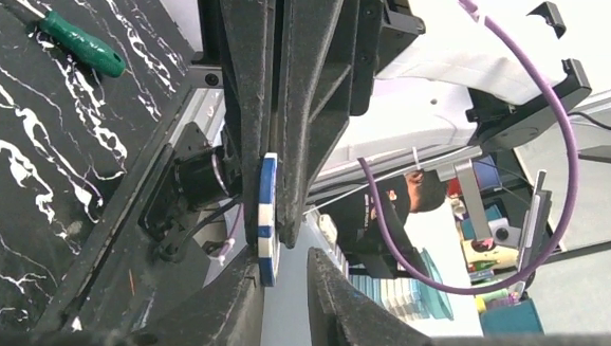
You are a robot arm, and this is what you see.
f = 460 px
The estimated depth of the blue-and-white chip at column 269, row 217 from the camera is 0.123m.
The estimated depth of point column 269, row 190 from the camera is 0.125m.
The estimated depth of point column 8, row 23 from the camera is 0.383m.
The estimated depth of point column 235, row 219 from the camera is 0.631m.
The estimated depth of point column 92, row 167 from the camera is 0.421m.
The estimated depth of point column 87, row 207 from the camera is 0.399m.
